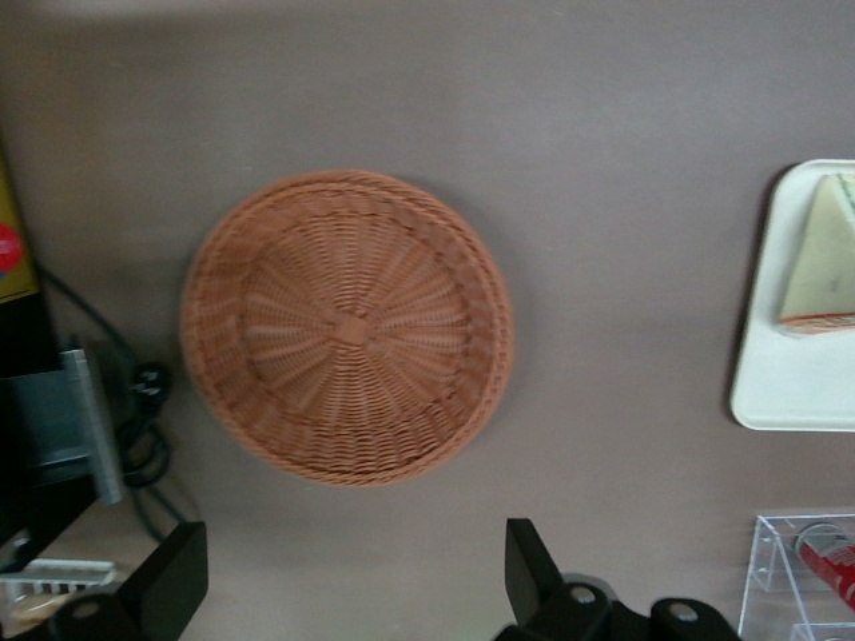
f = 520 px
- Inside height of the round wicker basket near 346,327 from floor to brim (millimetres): 43
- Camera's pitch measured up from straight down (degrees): 15
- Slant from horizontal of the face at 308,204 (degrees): 57
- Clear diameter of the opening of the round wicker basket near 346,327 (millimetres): 276
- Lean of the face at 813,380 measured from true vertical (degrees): 89
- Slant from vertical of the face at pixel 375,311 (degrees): 89
